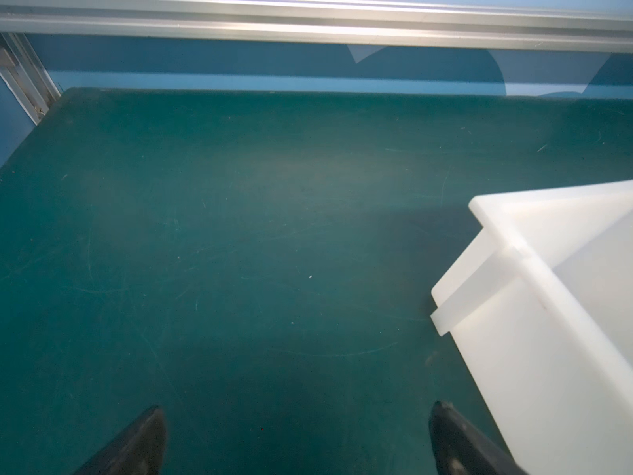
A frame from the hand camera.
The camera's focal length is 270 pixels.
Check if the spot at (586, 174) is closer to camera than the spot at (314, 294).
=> no
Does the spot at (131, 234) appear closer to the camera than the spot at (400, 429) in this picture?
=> no
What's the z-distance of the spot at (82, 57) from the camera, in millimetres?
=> 317 mm
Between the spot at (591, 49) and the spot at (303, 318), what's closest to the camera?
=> the spot at (303, 318)
